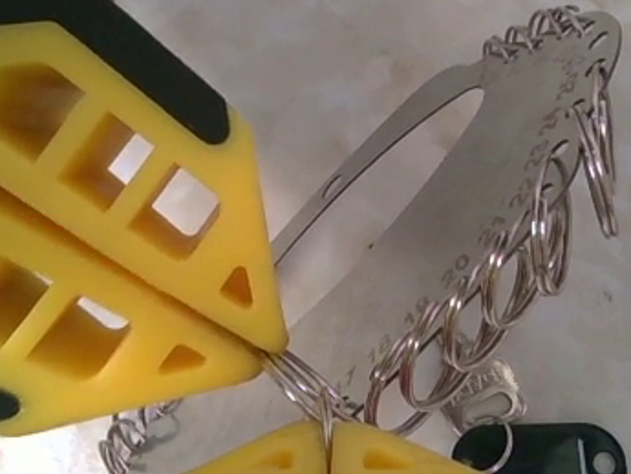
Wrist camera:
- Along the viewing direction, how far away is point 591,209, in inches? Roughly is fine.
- 9 in.
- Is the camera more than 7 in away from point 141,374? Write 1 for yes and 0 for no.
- 0
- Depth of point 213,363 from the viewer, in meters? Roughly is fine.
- 0.11 m.
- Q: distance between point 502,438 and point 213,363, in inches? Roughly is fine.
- 5 in.
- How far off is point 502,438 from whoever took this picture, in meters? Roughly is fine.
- 0.21 m.
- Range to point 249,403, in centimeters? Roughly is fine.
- 23 cm.
